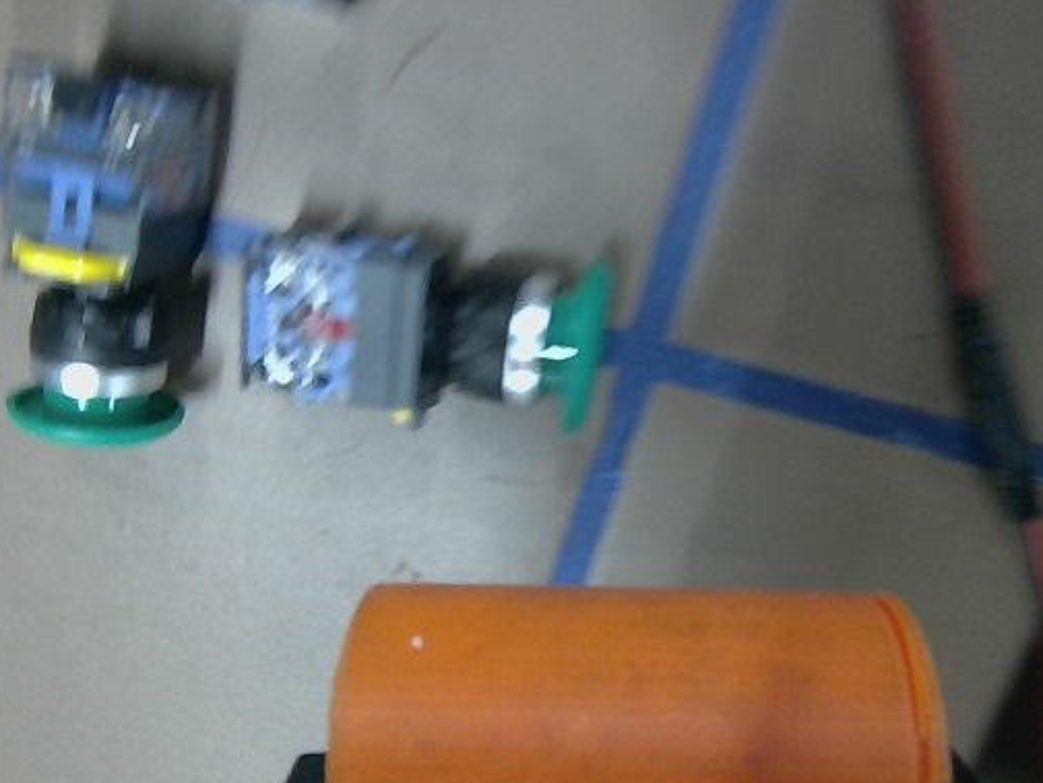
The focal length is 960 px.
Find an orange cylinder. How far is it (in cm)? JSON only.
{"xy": [670, 748], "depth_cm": 12.4}
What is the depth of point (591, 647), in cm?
13.2
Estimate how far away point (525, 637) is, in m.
0.13
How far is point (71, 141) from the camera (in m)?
0.19
